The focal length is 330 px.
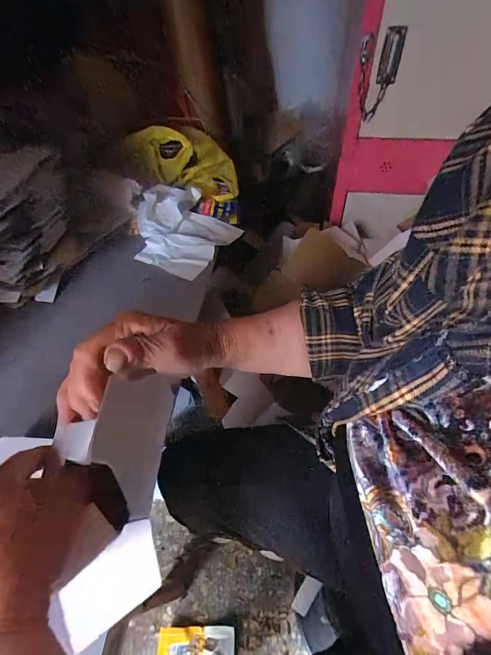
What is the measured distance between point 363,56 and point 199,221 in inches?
18.13

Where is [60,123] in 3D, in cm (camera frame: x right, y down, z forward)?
(-30.2, -33.4, 54.5)

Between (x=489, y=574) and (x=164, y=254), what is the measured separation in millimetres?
553

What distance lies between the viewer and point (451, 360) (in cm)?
15.9

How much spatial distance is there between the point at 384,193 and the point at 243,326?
0.734m

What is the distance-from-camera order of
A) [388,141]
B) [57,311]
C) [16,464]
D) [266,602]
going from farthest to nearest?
[388,141] > [266,602] > [57,311] > [16,464]

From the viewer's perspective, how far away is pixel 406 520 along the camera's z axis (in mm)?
167

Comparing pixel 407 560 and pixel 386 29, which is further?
pixel 386 29

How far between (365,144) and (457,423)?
0.796 meters

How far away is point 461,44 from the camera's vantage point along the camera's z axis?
0.737m

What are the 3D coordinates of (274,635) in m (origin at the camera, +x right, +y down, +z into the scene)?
(0.059, 0.623, 0.674)

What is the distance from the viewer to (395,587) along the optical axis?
0.156 m

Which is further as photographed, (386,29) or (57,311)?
(386,29)

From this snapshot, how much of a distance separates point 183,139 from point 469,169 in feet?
1.906

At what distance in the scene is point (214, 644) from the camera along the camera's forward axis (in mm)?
653

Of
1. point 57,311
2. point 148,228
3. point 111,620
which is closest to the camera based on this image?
point 111,620

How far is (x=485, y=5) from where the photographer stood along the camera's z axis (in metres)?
0.692

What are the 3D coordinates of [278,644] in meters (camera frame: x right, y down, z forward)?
(0.066, 0.633, 0.666)

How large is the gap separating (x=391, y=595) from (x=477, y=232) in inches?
6.90

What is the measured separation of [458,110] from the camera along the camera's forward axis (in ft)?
2.767

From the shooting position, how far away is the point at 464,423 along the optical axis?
0.546ft

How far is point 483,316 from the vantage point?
15.2cm

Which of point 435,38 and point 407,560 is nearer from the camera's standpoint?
point 407,560
